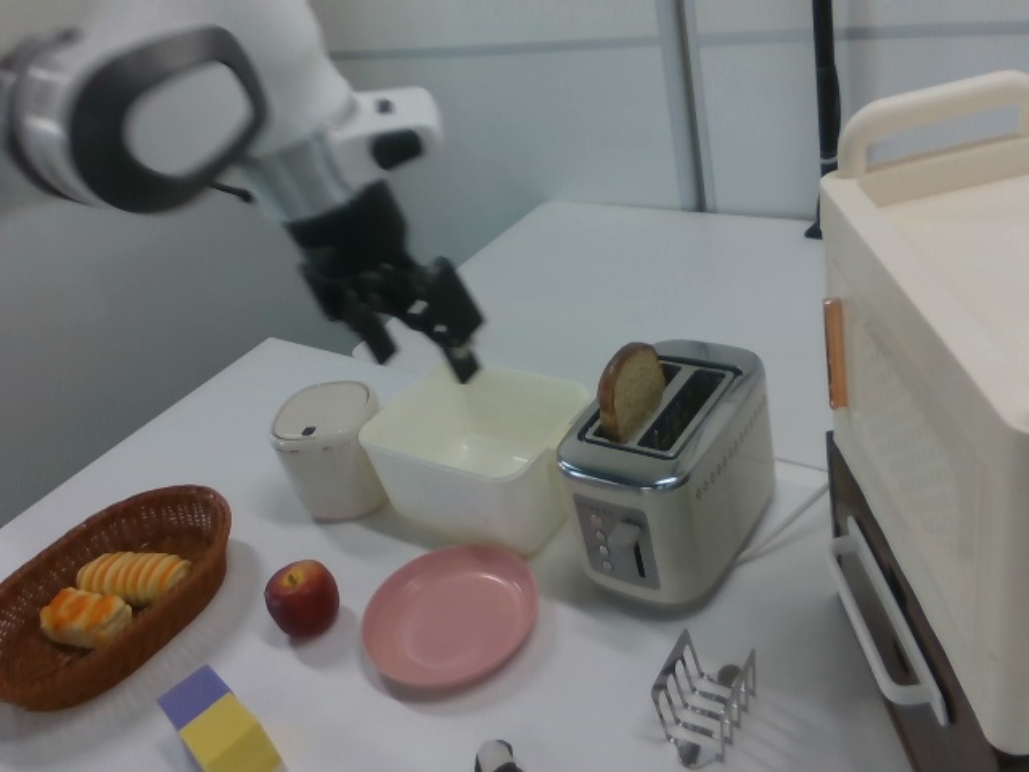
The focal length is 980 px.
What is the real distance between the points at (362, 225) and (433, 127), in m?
0.080
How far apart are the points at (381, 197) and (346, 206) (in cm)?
2.5
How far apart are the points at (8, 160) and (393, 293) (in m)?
0.247
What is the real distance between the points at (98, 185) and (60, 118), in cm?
3.7
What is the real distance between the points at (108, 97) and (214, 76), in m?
0.056
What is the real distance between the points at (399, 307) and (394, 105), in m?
0.138
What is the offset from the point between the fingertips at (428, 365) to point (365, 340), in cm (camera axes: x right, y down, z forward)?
-4.9, -2.0, 0.5
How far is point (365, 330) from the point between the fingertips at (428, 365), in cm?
5.6
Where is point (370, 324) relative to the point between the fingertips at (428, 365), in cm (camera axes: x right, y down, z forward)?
-4.5, -3.3, 0.6
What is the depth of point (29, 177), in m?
0.580
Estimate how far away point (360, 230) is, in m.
0.636
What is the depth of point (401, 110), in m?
0.612
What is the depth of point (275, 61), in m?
0.558
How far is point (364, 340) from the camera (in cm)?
75.9
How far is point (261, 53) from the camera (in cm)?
55.2
